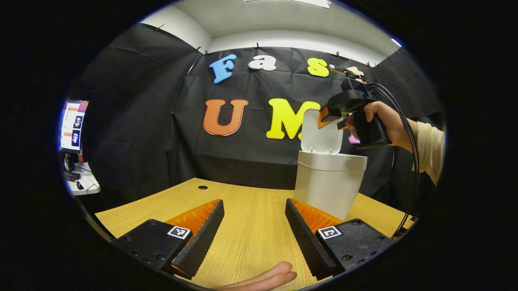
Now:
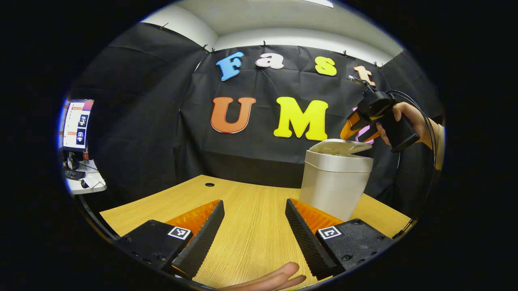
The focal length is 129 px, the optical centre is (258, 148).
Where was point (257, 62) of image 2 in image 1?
[250, 64]
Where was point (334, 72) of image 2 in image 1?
[326, 74]
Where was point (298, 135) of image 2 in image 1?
[291, 136]
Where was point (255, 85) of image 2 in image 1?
[248, 87]
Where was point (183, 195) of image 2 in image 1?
[176, 198]
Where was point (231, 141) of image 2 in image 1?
[224, 143]
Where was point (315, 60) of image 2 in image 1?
[308, 61]
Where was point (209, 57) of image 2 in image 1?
[202, 59]
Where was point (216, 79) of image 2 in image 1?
[209, 82]
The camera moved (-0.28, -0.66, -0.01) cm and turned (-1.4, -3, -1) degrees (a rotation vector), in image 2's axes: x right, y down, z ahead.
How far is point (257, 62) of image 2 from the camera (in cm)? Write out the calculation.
Match in image 1: (250, 64)
Lens distortion: too large to triangulate
Depth by eye ~ 82.3 cm
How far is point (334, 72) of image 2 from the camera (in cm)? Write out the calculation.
Match in image 1: (326, 74)
Lens distortion: too large to triangulate
Depth by eye ~ 76.2 cm
